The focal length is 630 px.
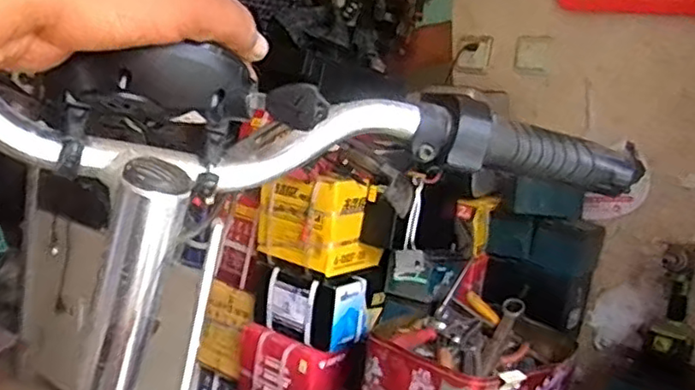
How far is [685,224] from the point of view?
1.34m

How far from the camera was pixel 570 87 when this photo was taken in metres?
1.52

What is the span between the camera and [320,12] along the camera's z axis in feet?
5.84

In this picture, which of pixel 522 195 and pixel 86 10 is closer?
pixel 86 10

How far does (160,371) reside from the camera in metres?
1.58

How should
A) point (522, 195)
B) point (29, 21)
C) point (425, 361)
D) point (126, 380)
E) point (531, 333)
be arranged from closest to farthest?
1. point (29, 21)
2. point (126, 380)
3. point (425, 361)
4. point (531, 333)
5. point (522, 195)

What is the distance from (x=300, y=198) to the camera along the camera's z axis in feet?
4.04

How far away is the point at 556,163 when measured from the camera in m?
0.42

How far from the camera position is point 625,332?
1401 mm

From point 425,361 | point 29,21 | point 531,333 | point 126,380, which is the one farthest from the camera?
point 531,333

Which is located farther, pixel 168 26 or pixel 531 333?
pixel 531 333

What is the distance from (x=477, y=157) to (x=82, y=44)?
0.778 ft

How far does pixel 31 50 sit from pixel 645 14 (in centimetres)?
141.4

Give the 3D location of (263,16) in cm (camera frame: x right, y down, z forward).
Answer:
(-24.2, -51.1, 181.7)

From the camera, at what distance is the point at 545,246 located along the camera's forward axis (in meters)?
1.37

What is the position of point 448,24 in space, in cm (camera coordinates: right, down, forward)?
(26.7, -44.9, 166.8)

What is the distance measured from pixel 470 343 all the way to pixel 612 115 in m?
0.67

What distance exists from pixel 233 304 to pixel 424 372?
1.819 feet

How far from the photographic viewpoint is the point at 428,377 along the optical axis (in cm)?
101.6

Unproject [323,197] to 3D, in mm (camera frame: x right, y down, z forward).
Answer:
(-46, 6, 1185)

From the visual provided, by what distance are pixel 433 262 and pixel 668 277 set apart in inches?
18.92

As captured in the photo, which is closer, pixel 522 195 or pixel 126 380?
pixel 126 380

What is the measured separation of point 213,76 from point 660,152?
1288 millimetres
